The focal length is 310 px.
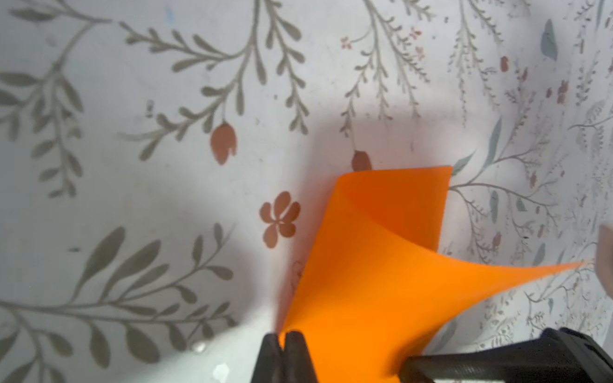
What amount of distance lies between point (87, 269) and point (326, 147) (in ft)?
0.248

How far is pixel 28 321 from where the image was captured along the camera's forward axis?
67 millimetres

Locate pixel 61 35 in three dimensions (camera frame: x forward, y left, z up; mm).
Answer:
(59, 50, 30)

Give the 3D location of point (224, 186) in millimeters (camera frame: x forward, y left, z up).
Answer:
(88, 24, 1)

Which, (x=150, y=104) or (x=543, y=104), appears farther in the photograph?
(x=543, y=104)

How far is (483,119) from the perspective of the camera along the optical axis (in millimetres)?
169

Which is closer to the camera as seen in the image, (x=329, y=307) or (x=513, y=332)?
(x=329, y=307)

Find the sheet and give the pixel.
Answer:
[373,282]

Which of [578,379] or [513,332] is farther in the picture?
[513,332]

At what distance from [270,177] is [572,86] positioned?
10.04 inches

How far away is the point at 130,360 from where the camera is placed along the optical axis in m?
0.084

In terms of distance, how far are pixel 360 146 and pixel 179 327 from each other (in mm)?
82

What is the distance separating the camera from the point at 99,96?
0.214 feet

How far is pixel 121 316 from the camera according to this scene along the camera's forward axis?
80mm

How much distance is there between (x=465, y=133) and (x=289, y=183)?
107 millimetres

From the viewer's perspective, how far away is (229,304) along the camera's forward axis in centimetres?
9.9

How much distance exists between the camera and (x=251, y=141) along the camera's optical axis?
0.296 ft

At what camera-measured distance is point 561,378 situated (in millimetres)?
161
